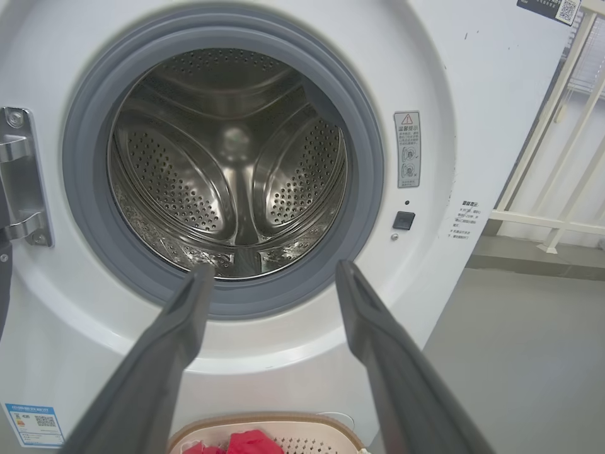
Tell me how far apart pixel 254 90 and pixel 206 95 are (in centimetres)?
9.0

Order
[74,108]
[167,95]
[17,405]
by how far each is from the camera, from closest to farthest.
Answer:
[74,108] < [17,405] < [167,95]

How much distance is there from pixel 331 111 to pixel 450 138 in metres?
0.12

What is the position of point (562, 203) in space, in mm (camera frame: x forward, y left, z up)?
(1515, -1219, 109)

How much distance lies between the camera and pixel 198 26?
24.1 centimetres

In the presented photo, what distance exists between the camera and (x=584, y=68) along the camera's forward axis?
4.138 ft

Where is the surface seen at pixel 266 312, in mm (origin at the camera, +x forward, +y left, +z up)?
(396, 46, -110)

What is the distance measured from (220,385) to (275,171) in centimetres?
40.7

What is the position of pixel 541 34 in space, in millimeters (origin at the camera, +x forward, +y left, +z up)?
(287, -220, 178)

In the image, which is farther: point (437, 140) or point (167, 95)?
point (167, 95)

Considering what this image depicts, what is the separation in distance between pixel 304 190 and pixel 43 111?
1.602ft

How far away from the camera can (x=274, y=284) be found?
1.332ft

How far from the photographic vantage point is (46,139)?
0.836ft

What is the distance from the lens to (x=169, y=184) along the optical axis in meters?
0.60

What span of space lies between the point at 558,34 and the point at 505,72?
58 millimetres

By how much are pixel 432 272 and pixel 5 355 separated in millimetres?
529

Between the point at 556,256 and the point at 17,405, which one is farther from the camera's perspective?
the point at 556,256

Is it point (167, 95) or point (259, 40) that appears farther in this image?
point (167, 95)

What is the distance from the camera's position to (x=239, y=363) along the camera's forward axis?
16.41 inches

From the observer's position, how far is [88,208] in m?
0.29

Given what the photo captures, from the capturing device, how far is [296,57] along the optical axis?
0.871 feet

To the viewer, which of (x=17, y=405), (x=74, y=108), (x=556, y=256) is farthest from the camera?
(x=556, y=256)

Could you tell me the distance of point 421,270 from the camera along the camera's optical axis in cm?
38.8
